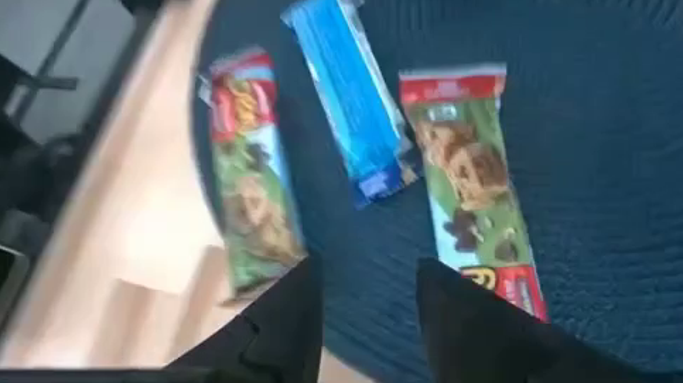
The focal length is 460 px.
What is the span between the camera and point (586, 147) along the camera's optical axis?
18.3 cm

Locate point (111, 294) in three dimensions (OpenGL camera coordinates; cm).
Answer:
(-11.3, -5.1, -22.0)

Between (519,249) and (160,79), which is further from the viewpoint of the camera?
(160,79)

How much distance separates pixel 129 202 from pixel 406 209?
0.148m

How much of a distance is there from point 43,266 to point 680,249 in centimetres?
28.9

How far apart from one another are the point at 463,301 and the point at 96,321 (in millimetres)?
199

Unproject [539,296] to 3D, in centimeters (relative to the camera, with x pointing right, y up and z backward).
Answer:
(6.5, -3.4, -15.3)

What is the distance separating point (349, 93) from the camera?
0.204m

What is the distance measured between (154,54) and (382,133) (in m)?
0.175

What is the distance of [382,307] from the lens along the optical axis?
0.178 metres

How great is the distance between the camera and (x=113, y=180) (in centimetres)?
25.2

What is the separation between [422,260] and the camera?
0.357 ft

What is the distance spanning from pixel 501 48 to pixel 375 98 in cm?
6.5

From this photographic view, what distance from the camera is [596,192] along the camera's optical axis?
0.175m

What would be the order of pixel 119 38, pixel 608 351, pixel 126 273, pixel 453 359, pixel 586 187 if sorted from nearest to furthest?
pixel 453 359, pixel 608 351, pixel 586 187, pixel 126 273, pixel 119 38

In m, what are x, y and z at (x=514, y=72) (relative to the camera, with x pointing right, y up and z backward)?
(0.076, 0.052, -0.205)

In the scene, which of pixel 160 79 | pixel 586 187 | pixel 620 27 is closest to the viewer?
pixel 586 187

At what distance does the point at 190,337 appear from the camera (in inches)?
7.82

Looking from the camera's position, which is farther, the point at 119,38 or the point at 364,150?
the point at 119,38

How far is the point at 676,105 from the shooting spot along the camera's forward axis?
0.179 meters

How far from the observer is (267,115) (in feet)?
0.703

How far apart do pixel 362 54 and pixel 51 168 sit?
19.0cm
